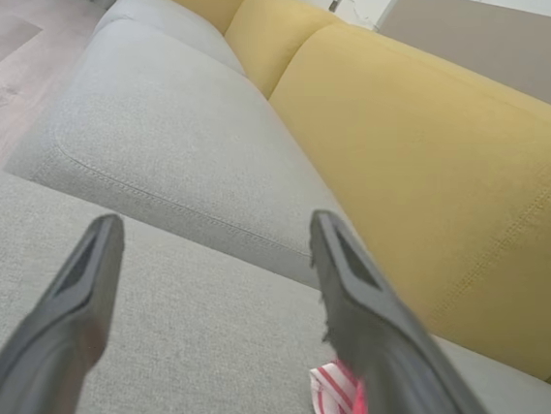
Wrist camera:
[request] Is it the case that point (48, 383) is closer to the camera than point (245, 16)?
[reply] yes
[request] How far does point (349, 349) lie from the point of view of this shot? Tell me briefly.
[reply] I'd say 86 millimeters.
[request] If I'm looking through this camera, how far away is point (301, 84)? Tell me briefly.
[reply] About 1458 millimeters from the camera.
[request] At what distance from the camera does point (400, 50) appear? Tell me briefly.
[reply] Roughly 1133 millimeters from the viewpoint.
